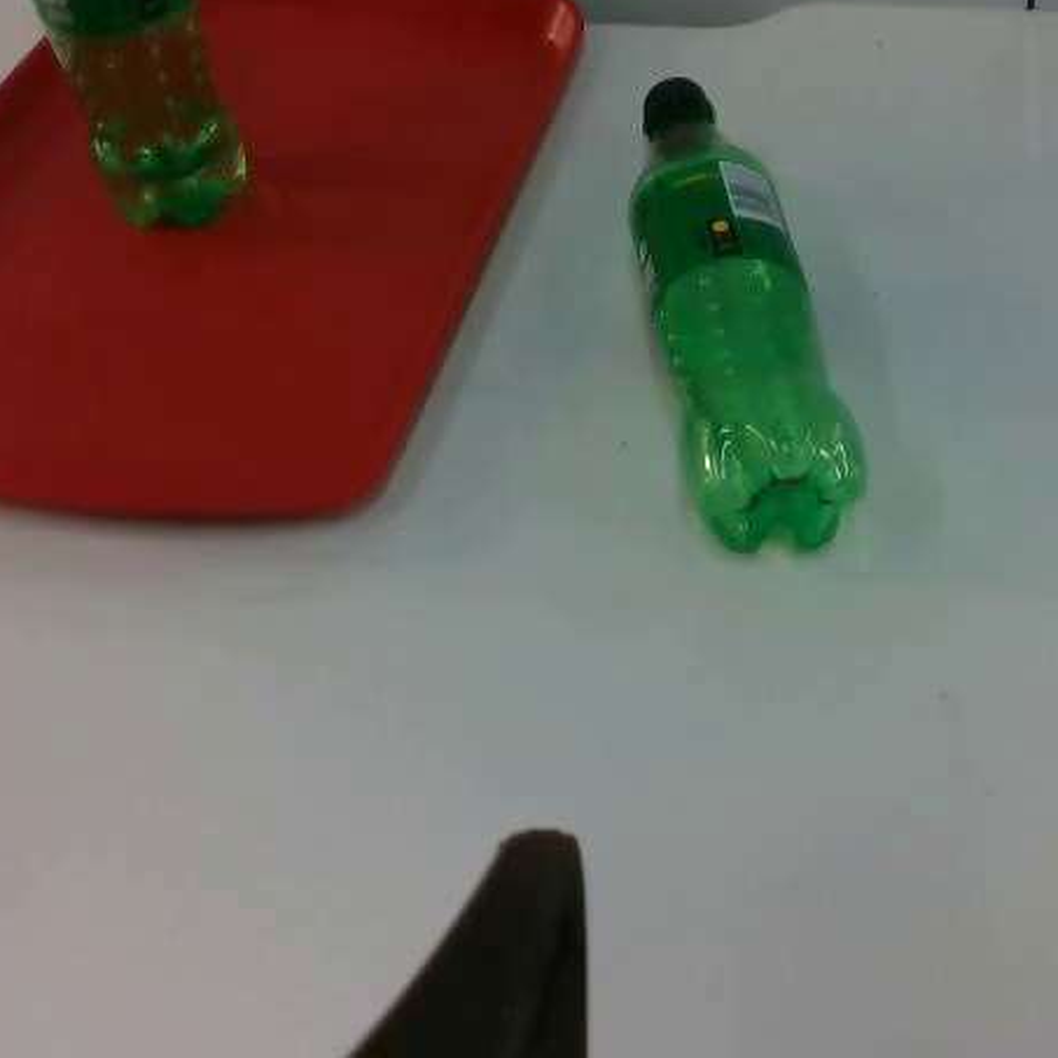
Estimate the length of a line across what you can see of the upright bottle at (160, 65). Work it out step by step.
Real span ≈ 5.2 cm
Opposite edges: (76, 90), (206, 53)
Apparent span = √((206 - 76)² + (90 - 53)²) = 135 px
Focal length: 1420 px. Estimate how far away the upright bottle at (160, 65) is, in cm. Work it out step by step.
Depth = focal length × real span / apparent span = 1420 × 5.2 / 135 = 54.7 cm
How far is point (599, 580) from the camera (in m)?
0.491
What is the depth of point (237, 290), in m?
0.588
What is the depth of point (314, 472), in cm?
52.2
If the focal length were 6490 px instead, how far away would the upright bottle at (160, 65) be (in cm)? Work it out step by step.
Depth = focal length × real span / apparent span = 6490 × 5.2 / 135 = 250.0 cm
